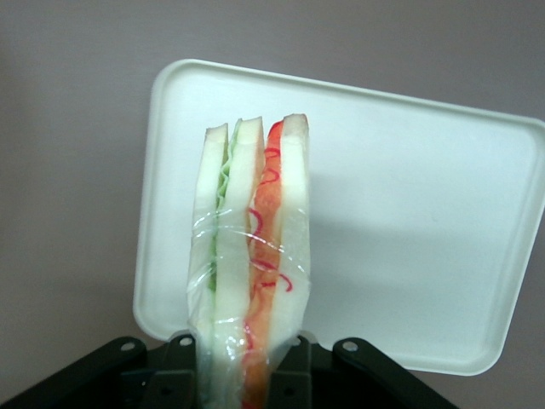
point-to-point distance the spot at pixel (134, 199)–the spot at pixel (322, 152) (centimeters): 18.3
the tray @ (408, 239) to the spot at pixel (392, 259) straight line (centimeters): 2.6
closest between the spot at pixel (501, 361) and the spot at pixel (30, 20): spot at pixel (30, 20)
